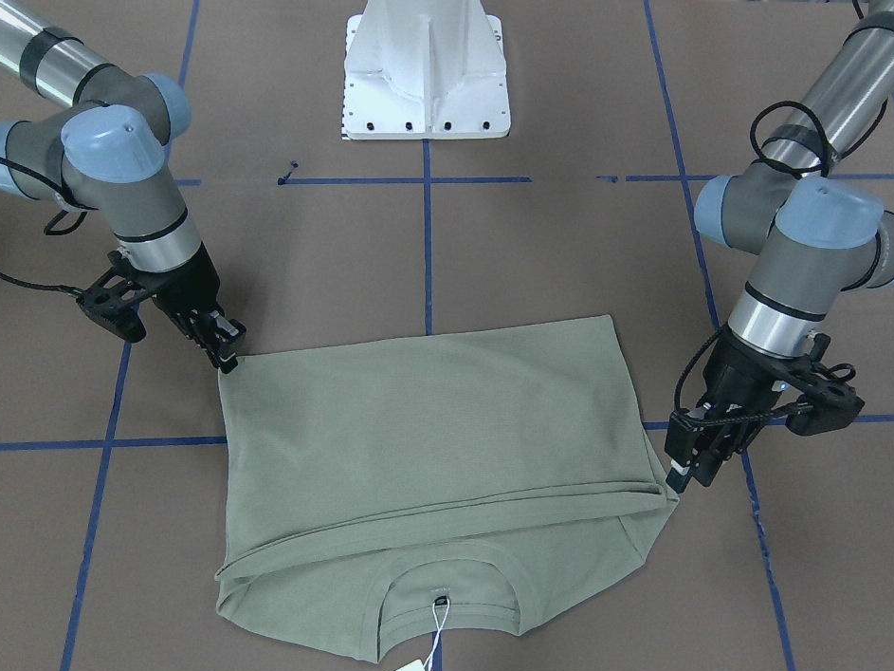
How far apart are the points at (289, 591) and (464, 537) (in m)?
0.208
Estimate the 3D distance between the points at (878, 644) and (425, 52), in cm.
95.3
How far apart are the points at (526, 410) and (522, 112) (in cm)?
51.4
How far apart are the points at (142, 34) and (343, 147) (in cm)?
41.8
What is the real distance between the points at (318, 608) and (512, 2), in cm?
103.2
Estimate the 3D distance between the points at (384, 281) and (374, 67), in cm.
37.8
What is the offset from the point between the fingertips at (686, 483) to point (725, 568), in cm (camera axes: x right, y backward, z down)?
6.8, -6.8, 11.6
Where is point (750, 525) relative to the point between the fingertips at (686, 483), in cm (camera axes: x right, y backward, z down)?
10.8, -9.4, 7.1
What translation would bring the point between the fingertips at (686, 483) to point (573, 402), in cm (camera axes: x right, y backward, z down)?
-10.6, -11.5, -7.8
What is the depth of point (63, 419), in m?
0.817
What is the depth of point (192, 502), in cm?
78.3
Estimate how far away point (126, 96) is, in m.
0.715
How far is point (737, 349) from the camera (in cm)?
61.1
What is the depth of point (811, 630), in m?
0.754
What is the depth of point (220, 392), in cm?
82.9
